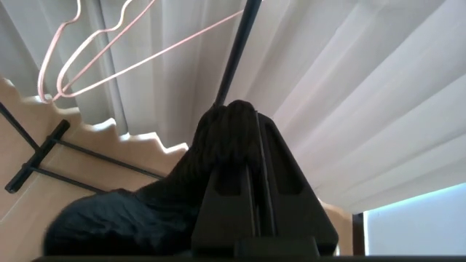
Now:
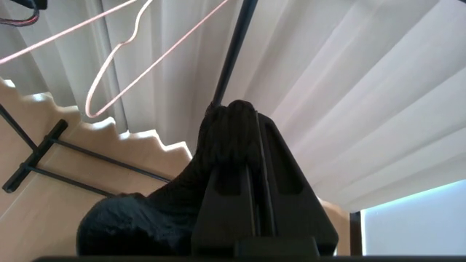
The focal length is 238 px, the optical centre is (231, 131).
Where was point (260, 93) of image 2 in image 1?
[262, 94]
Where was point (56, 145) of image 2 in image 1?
[58, 145]
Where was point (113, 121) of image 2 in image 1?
[114, 123]
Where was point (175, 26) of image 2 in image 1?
[176, 27]
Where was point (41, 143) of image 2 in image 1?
[44, 144]
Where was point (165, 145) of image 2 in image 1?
[166, 147]
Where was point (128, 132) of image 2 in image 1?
[128, 134]
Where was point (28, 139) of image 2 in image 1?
[29, 138]
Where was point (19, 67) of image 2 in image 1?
[18, 66]
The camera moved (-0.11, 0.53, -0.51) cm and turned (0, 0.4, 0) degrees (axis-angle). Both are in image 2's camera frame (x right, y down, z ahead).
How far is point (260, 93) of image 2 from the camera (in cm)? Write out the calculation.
Match in image 1: (262, 94)
Lens distortion: small
Without the rotation = (262, 94) rotated by (0, -0.4, 0) degrees = (260, 94)
Disparity in y = 94 - 93 = 1 px, too small to triangulate
Depth by eye ≈ 87.4 cm
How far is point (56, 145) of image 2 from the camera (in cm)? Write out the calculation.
Match in image 1: (58, 145)
Lens distortion: small
Without the rotation = (58, 145) rotated by (0, -0.4, 0) degrees = (55, 145)
Disparity in x = 55 - 56 = -1 px, too small to triangulate
Depth by eye ≈ 122.4 cm
